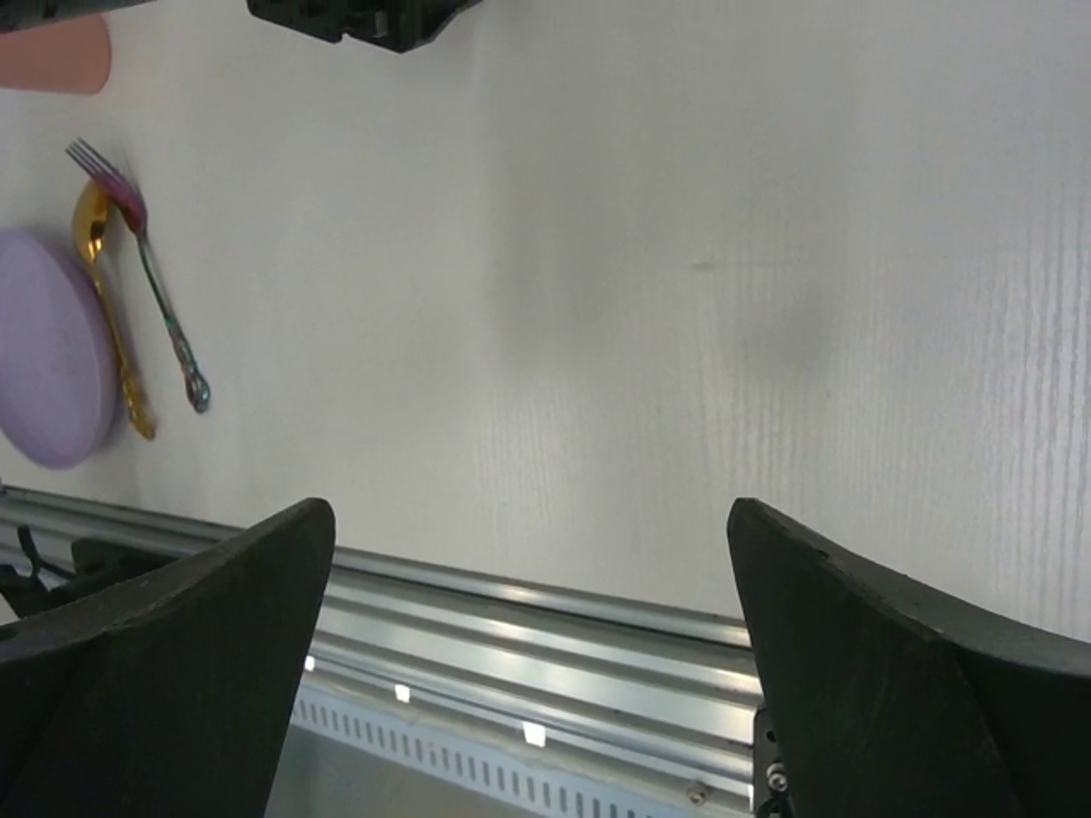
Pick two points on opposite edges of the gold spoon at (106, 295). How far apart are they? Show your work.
Real size ≈ 18.3 cm
Edges: (84, 188), (133, 426)
Apparent size = √((133 - 84)² + (426 - 188)²) = 243 px
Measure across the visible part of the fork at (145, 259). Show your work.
Real size ≈ 19.1 cm
Edges: (89, 145), (209, 388)
Apparent size = √((209 - 89)² + (388 - 145)²) = 271 px
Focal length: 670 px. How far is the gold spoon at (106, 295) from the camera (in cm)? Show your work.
Distance from the camera = focal length · real size / apparent size = 670 · 18.3 / 243 = 50.5 cm
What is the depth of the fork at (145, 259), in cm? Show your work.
Distance from the camera = focal length · real size / apparent size = 670 · 19.1 / 271 = 47.2 cm
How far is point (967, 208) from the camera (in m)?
0.251
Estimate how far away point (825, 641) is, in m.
0.100
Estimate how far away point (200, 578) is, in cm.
9.4
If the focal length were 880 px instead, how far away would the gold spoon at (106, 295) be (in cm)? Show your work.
Distance from the camera = focal length · real size / apparent size = 880 · 18.3 / 243 = 66.3 cm
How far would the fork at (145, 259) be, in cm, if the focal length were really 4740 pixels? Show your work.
Distance from the camera = focal length · real size / apparent size = 4740 · 19.1 / 271 = 334.1 cm
